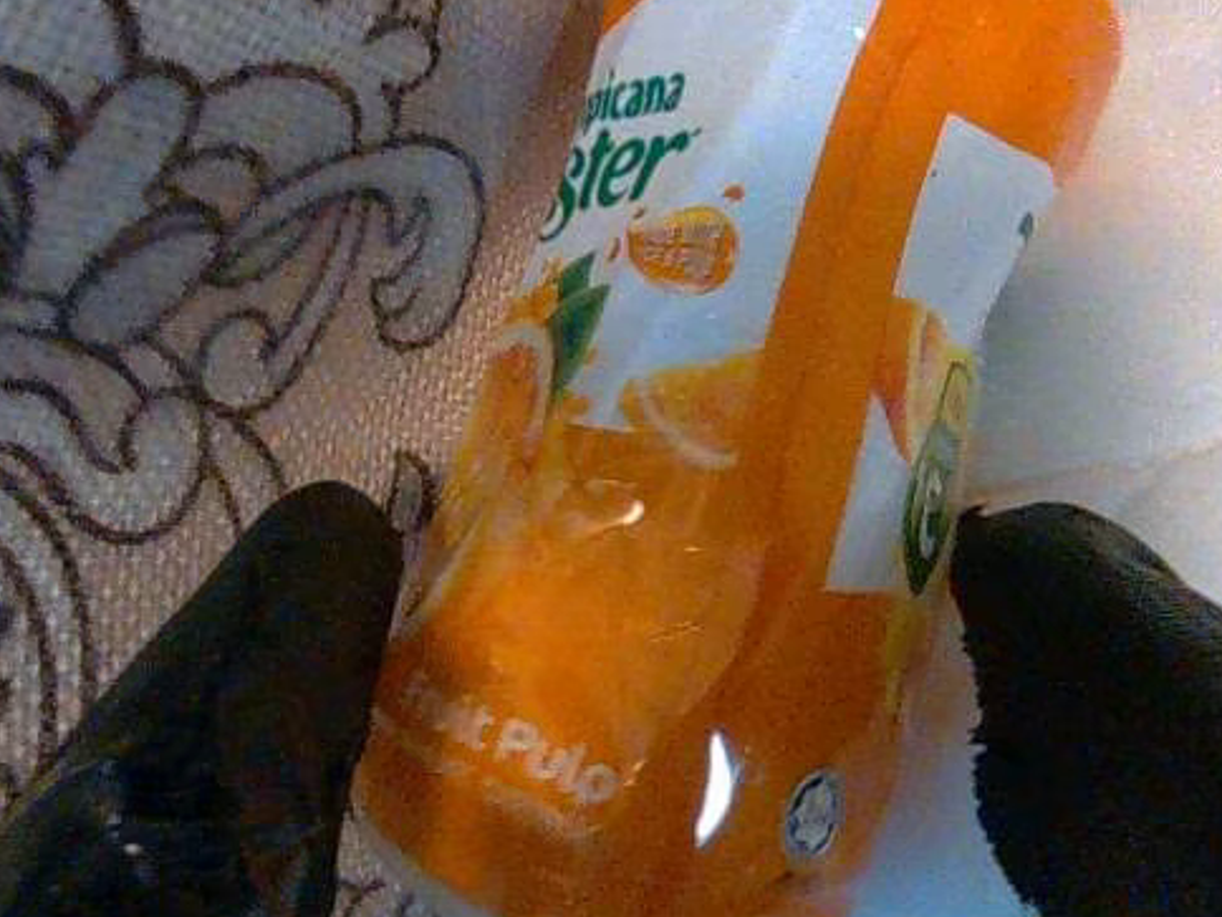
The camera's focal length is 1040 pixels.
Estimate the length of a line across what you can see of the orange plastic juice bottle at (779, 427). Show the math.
Physical span: about 4.7 cm
Opposite edges: (502, 338), (958, 486)
Apparent span = sqrt((958 - 502)^2 + (486 - 338)^2) = 479 px
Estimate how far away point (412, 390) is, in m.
0.110
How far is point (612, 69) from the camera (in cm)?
9.8
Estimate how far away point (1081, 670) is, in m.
0.078
